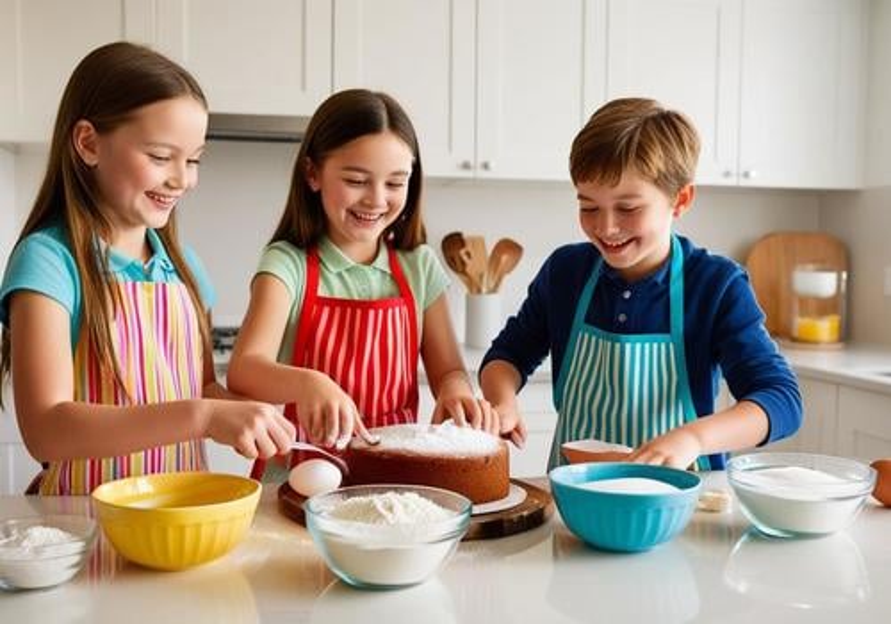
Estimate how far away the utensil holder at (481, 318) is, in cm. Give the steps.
Endpoints: (484, 293), (482, 350)
Actual size ≈ 17.2 cm
Apparent size = √((484 - 482)² + (350 - 293)²) = 57 px
Focal length ≈ 950 px
Depth = focal length × actual size / apparent size = 950 × 17.2 / 57 = 286.7 cm
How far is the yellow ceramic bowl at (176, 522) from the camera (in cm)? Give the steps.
Endpoints: (94, 510), (262, 493)
Actual size ≈ 14.3 cm
Apparent size = √((262 - 94)² + (510 - 493)²) = 169 px
Depth = focal length × actual size / apparent size = 950 × 14.3 / 169 = 80.4 cm
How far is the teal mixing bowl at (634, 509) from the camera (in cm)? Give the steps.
Endpoints: (549, 486), (702, 486)
Actual size ≈ 14.0 cm
Apparent size = 702 - 549 = 153 px
Depth = focal length × actual size / apparent size = 950 × 14.0 / 153 = 86.9 cm
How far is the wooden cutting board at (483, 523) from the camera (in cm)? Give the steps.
Endpoints: (281, 512), (552, 509)
Actual size ≈ 27.6 cm
Apparent size = √((552 - 281)² + (512 - 509)²) = 271 px
Depth = focal length × actual size / apparent size = 950 × 27.6 / 271 = 96.8 cm
